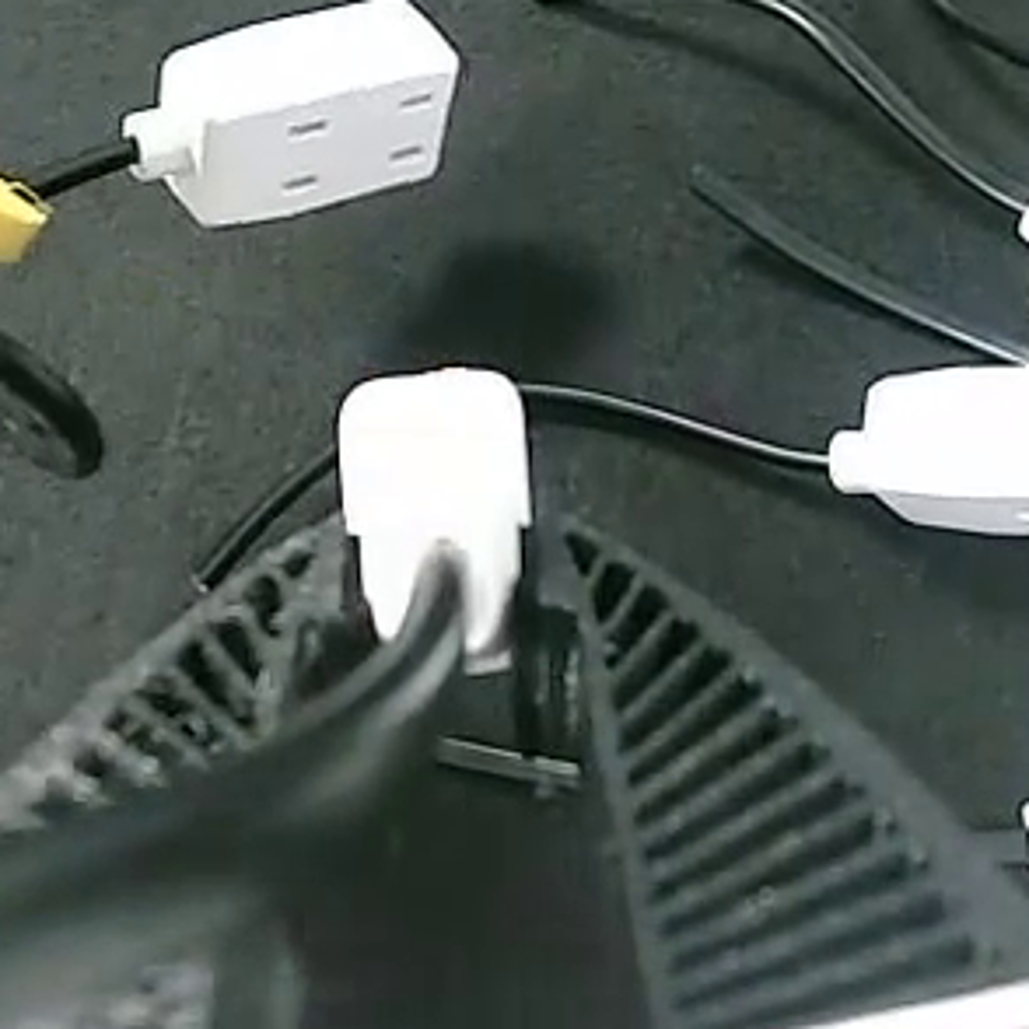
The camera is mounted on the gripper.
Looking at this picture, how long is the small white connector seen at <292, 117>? 58 millimetres
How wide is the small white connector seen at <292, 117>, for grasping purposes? 34 millimetres
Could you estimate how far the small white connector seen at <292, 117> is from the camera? 276 millimetres
